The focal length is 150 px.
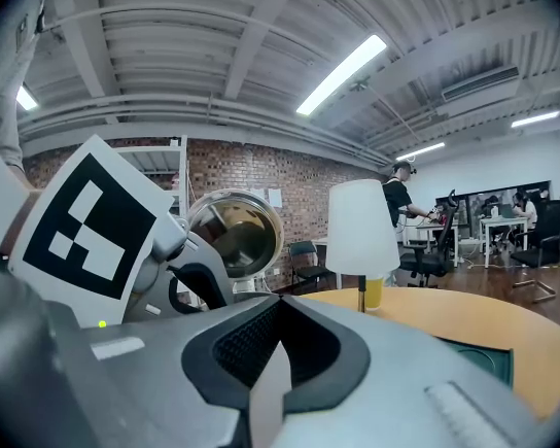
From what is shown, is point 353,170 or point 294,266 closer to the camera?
point 294,266

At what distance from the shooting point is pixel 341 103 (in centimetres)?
198.9

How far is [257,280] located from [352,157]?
3483 mm

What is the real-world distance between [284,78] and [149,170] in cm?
210.0

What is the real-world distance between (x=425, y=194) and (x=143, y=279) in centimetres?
541.3

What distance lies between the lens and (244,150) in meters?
2.222

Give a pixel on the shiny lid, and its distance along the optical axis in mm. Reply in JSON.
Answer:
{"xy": [236, 232], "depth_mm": 189}

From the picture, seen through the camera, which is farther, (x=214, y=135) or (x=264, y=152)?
(x=264, y=152)

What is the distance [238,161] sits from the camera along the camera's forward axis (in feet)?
7.120

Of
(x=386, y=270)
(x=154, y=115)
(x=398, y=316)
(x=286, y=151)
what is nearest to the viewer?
(x=386, y=270)

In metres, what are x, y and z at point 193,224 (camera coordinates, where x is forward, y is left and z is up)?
(0.174, 0.104, 0.000)

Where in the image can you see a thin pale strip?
[269, 400]

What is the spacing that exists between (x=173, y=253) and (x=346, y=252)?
0.262m

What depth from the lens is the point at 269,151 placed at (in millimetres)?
2427

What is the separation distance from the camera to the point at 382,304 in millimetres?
463

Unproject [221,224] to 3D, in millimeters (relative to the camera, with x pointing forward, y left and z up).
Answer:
(183, 70, 0)

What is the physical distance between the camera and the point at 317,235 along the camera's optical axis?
2807mm

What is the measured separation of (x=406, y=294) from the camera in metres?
0.485

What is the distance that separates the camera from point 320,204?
9.486ft
